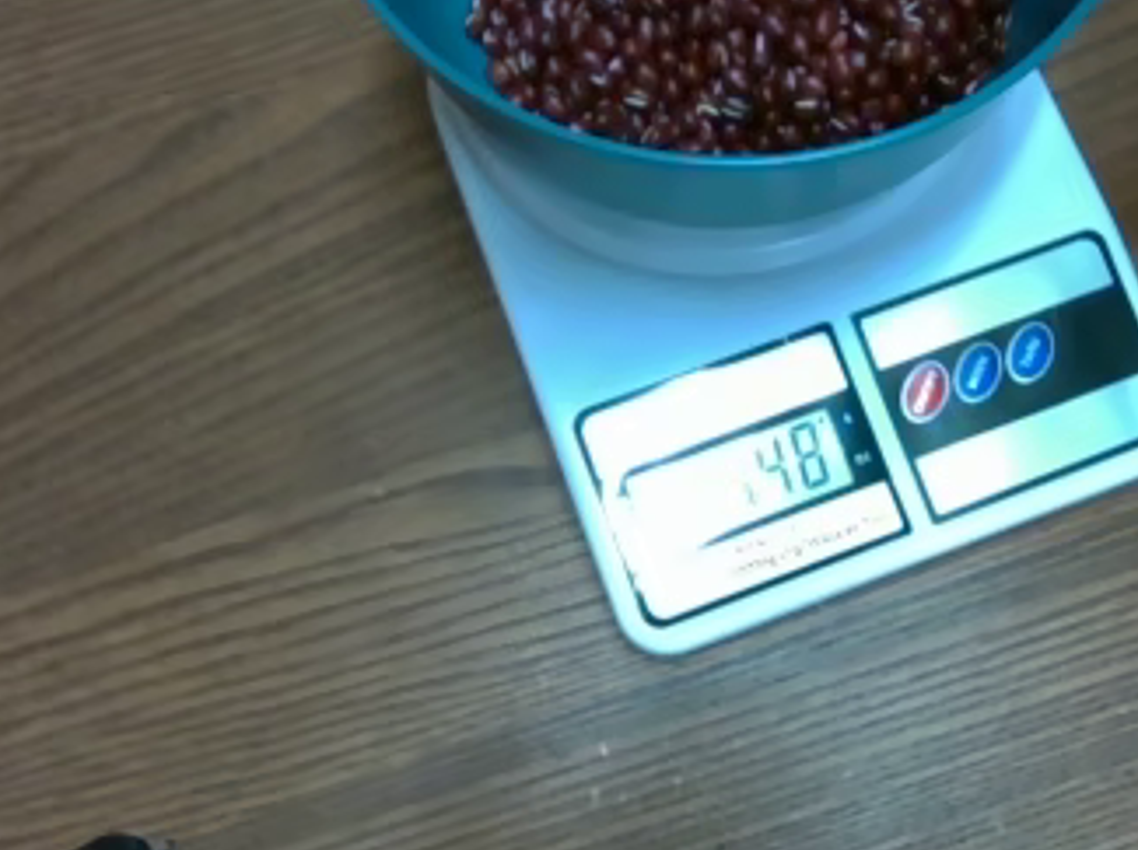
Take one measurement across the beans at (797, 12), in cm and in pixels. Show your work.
Physical span ~ 12.7 cm
Opposite edges: (470, 12), (1010, 12)
Apparent span = 1010 - 470 = 540 px
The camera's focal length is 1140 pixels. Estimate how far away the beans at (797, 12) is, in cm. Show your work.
Distance from the camera = focal length * physical span / apparent span = 1140 * 12.7 / 540 = 26.8 cm
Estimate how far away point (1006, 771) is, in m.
0.279
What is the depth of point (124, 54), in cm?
32.2
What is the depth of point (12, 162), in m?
0.314
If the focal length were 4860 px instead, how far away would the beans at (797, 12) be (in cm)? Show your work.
Distance from the camera = focal length * physical span / apparent span = 4860 * 12.7 / 540 = 114.3 cm
